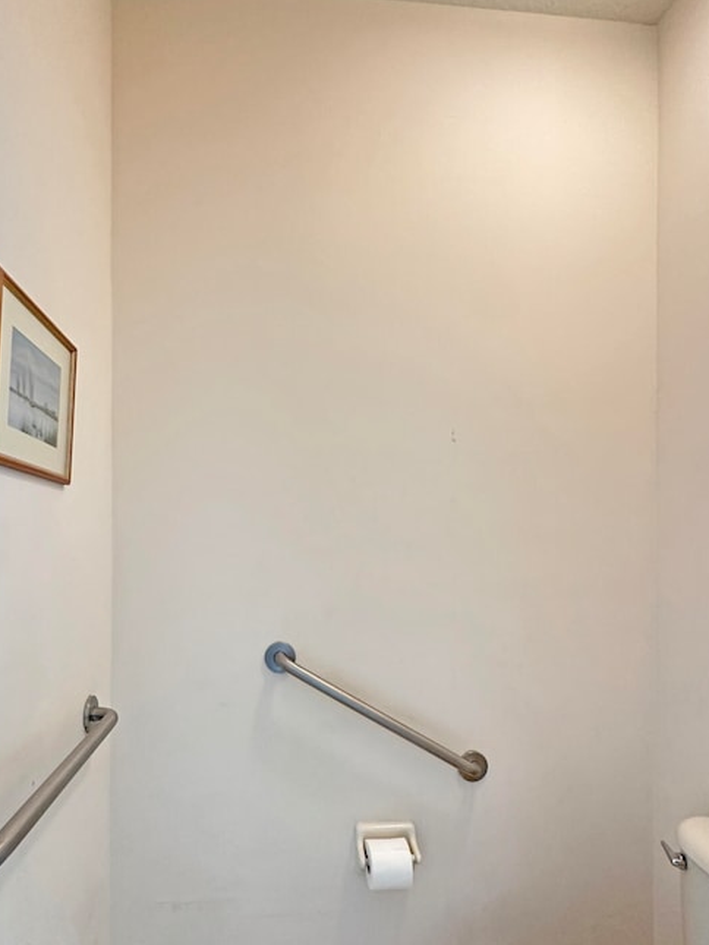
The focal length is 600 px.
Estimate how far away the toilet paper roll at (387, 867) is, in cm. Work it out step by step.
Edge pixels: (390, 837), (390, 891)
True size ≈ 12.3 cm
Size in the image = 891 − 837 = 54 px
Distance = focal length × true size ÷ size in the image = 600 × 12.3 ÷ 54 = 136.7 cm
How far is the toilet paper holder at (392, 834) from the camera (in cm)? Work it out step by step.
Edge pixels: (356, 846), (419, 846)
True size ≈ 15.2 cm
Size in the image = 419 − 356 = 63 px
Distance = focal length × true size ÷ size in the image = 600 × 15.2 ÷ 63 = 144.8 cm
